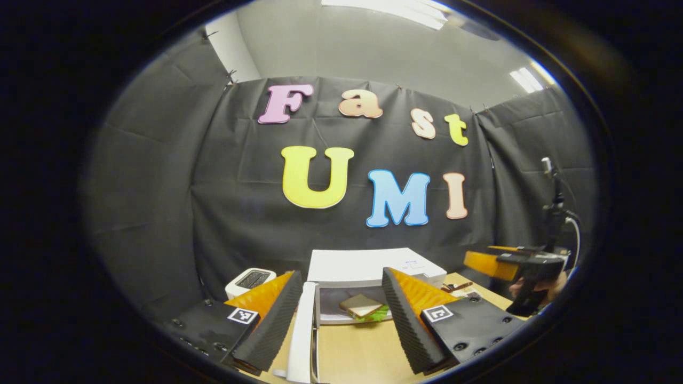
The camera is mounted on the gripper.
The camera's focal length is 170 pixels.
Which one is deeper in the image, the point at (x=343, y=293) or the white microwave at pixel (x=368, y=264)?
the point at (x=343, y=293)
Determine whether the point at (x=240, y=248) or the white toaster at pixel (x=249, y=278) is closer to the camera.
the white toaster at pixel (x=249, y=278)
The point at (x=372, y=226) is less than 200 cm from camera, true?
yes
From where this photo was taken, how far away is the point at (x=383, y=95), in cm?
92.8 cm
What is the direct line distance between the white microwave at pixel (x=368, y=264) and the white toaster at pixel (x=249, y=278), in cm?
42.5 cm
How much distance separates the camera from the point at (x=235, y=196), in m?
0.694 m
